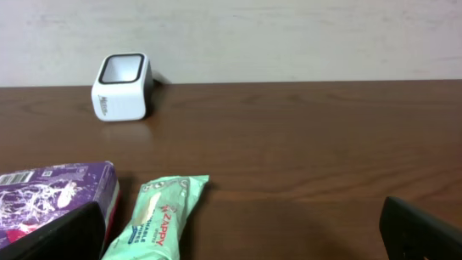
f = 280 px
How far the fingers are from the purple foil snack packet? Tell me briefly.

It measures 25.0 cm.

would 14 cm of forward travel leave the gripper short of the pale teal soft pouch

No

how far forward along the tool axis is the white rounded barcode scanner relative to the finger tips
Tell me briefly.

39.6 cm ahead.

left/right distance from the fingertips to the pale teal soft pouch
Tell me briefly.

Best guess: 7.8 cm left.

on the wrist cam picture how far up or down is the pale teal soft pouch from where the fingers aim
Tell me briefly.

Go 11.7 cm down.

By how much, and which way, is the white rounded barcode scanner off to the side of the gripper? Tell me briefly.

Maybe 20.0 cm left.

